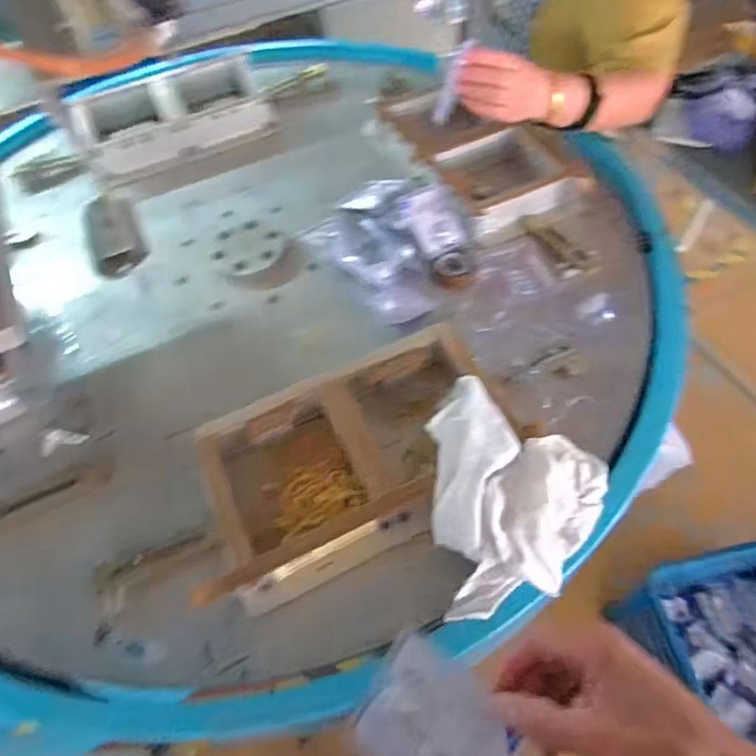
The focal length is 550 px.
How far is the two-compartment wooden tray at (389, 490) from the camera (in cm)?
62.3
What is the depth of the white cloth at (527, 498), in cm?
56.4
